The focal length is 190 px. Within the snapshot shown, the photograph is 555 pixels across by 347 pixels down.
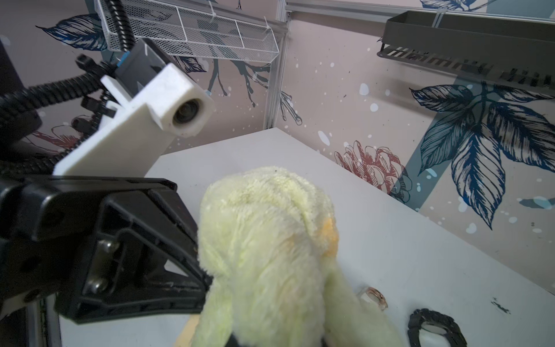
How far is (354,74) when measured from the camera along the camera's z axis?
23.87 inches

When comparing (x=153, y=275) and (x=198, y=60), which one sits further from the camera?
(x=198, y=60)

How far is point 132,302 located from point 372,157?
0.671 m

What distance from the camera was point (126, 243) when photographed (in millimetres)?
104

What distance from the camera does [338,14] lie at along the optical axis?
55.4cm

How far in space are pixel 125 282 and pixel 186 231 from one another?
4.0cm

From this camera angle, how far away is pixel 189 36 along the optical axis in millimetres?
488

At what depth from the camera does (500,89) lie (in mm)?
417

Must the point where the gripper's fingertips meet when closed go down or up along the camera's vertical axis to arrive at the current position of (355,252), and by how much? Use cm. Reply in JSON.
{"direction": "down", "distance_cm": 11.0}

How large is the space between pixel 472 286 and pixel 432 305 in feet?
0.409

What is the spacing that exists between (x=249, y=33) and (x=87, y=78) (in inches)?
23.10

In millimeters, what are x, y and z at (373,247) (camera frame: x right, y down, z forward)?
(216, 157, 434)

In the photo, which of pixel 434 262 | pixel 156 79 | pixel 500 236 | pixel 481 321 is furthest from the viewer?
pixel 500 236

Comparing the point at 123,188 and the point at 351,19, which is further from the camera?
the point at 351,19

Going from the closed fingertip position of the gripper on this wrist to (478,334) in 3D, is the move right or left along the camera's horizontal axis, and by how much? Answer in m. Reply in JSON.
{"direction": "right", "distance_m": 0.340}

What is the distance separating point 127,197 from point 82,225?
0.067ft

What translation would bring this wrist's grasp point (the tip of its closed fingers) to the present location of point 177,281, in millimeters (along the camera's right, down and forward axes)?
(-60, 11, 22)

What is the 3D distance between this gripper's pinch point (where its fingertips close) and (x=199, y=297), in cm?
4.4

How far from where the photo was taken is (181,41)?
46.2 cm

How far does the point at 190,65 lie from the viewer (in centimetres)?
57.8

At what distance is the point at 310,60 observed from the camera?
69.4 cm

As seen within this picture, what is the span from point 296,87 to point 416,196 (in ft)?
1.777

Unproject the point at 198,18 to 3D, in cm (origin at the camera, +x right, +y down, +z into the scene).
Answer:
(-19.8, -36.5, 49.7)

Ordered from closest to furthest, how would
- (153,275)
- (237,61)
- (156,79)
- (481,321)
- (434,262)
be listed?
1. (156,79)
2. (153,275)
3. (481,321)
4. (434,262)
5. (237,61)

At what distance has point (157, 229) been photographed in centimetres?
10.2

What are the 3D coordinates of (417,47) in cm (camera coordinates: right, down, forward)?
(26.8, -21.7, 36.7)

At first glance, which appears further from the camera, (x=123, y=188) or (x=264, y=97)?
(x=264, y=97)
